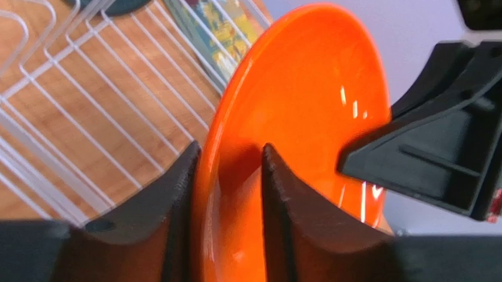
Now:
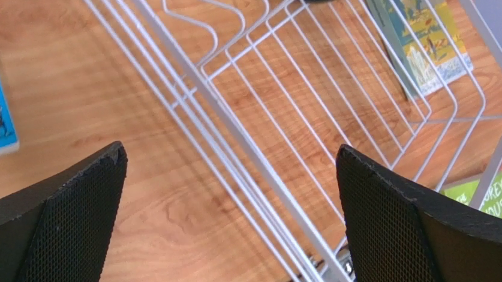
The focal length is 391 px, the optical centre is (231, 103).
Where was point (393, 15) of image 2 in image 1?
[199, 28]
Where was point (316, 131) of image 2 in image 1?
[138, 141]
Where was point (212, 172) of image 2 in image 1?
[21, 200]
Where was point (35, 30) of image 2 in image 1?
out of view
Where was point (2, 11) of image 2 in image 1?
out of view
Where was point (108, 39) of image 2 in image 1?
out of view
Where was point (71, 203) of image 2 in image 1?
on the gripper
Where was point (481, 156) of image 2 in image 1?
hidden
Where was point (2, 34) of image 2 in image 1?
out of view
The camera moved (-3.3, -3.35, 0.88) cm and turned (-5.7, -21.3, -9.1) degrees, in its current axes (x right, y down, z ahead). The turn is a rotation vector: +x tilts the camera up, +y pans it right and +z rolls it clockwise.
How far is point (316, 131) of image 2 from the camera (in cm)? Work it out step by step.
Match in image 1: (138, 141)
Lens distortion: small
Without the rotation = (138, 141) rotated by (5.7, 21.3, 9.1) degrees = (283, 98)
Disparity in x = 283 − 316 = -33 px
Pixels from centre = 283 − 231 = 52 px
Depth = (focal length × move right − pixels from centre × move ahead) ÷ disparity = (391 × (-3.3) − 52 × 0.88) ÷ (-33) = (-1290.3 − 45.76) ÷ (-33) = -1336.06 ÷ (-33) = 40.5 cm
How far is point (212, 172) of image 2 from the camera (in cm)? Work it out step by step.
Match in image 1: (21, 200)
Lens distortion: small
Without the rotation = (21, 200) rotated by (5.7, 21.3, 9.1) degrees = (177, 131)
Disparity in y = 131 − 172 = -41 px
Pixels from centre = 131 − 103 = 28 px
Depth = (focal length × move down − pixels from centre × move ahead) ÷ disparity = (391 × (-3.35) − 28 × 0.88) ÷ (-41) = (-1309.85 − 24.64) ÷ (-41) = -1334.49 ÷ (-41) = 32.5 cm
